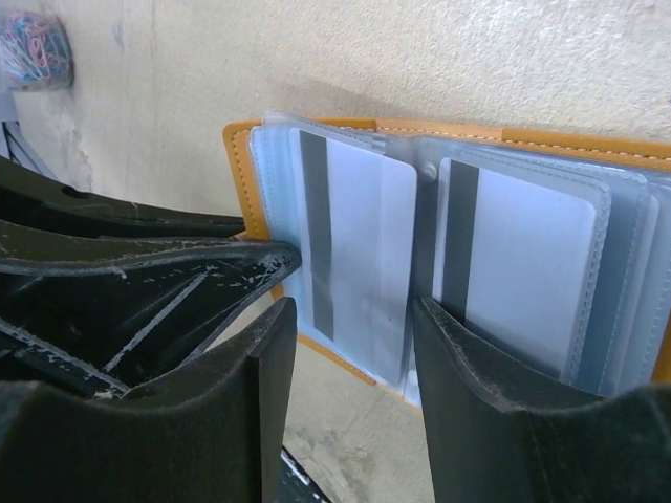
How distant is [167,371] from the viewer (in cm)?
17.8

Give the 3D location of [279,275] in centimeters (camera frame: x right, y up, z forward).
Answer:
(-2.2, -0.9, 18.0)

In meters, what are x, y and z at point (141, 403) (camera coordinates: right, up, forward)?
(-0.027, -0.021, 0.064)

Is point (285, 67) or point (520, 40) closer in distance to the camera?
point (520, 40)

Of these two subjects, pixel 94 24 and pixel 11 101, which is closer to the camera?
pixel 94 24

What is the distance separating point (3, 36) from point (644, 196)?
41.2cm

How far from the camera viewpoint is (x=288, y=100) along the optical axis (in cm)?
18.0

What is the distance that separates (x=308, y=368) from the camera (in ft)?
0.717

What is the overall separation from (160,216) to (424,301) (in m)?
0.103

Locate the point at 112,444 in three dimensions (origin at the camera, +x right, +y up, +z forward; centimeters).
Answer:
(-2.2, -1.9, 4.5)

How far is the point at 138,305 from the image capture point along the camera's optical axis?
6.48 inches

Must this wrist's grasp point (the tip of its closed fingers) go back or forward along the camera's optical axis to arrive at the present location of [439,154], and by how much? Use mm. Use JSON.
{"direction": "back", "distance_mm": 29}

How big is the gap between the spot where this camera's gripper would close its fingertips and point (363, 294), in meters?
0.008

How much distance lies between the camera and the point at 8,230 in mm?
137

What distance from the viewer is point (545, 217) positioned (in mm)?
100

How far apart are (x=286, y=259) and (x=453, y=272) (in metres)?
0.073

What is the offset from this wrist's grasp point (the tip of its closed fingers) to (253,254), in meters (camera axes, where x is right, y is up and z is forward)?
(-0.037, 0.017, 0.021)

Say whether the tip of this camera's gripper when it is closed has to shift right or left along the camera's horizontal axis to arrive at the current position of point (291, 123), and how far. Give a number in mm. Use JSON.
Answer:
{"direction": "left", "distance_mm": 20}

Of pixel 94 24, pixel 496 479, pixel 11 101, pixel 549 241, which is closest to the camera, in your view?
pixel 496 479

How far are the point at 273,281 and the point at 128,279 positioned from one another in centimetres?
5.2

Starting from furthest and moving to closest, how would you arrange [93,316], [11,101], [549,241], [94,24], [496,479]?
1. [11,101]
2. [94,24]
3. [93,316]
4. [549,241]
5. [496,479]

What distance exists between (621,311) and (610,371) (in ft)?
0.052

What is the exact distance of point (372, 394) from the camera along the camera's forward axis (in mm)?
188

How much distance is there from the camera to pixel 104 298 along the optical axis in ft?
0.516

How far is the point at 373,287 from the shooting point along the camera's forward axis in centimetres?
15.1

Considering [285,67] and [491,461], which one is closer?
[491,461]
